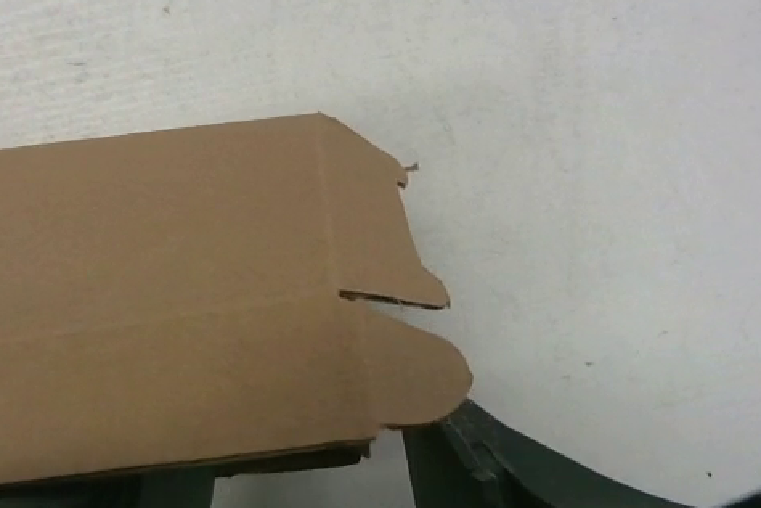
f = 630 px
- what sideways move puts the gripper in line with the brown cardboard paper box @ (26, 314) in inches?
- Left by 1.9 inches.
